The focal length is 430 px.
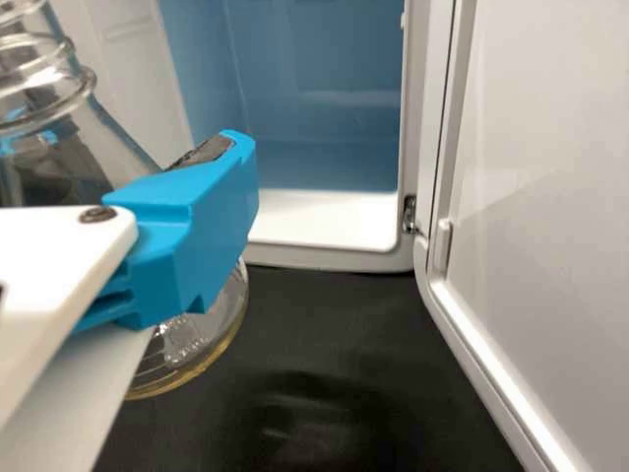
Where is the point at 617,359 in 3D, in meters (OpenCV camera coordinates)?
(0.109, 0.044, 0.157)

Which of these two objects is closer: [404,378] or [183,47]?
[404,378]

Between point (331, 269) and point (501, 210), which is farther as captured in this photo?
point (331, 269)

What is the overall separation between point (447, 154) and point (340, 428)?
0.170 m

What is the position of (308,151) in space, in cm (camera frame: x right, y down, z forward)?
(-0.7, -10.0, 50.6)

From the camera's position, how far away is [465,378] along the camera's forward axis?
272 mm

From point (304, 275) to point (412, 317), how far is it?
0.327 feet

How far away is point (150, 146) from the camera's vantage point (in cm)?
37.0

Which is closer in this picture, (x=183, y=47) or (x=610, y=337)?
(x=610, y=337)

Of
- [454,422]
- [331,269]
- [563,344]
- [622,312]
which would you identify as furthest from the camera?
[331,269]

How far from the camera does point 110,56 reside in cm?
31.2

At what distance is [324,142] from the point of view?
0.521 m

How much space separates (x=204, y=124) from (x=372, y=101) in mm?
188

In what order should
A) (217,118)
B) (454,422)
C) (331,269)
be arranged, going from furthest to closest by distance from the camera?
(217,118) > (331,269) > (454,422)

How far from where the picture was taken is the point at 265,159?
0.500m

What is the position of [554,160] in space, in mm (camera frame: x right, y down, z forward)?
(94, -30, 171)

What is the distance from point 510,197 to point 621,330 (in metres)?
0.074

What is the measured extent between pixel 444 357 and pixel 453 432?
2.06 inches

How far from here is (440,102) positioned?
0.241 m

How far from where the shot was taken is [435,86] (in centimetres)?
24.6

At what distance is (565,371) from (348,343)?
14.4 centimetres

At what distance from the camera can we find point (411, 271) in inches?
14.04

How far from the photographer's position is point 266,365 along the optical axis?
295 mm
